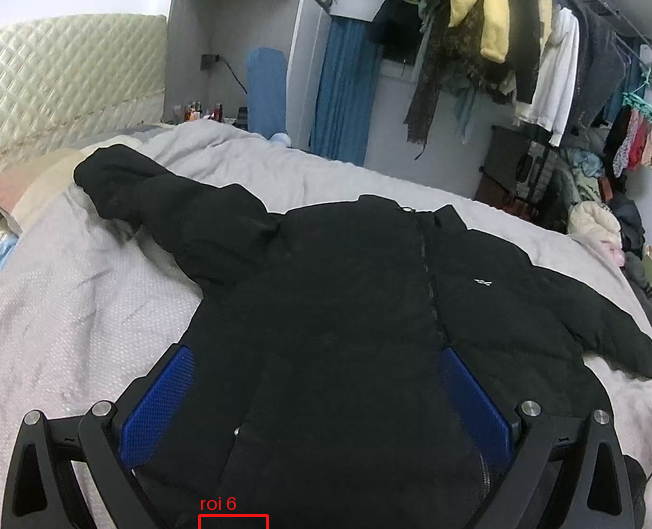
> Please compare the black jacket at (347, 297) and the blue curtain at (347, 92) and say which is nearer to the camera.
black jacket
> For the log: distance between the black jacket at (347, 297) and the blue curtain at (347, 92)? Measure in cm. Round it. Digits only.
196
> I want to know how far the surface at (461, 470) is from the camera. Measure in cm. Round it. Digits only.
17
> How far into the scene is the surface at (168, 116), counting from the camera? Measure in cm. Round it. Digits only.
105
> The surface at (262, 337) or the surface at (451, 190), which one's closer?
surface at (262, 337)
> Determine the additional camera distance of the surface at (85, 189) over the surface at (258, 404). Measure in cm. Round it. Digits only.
15
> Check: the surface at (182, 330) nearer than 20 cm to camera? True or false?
False.
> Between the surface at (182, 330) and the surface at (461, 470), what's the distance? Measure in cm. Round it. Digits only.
31
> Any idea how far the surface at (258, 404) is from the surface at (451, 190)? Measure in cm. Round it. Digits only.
245
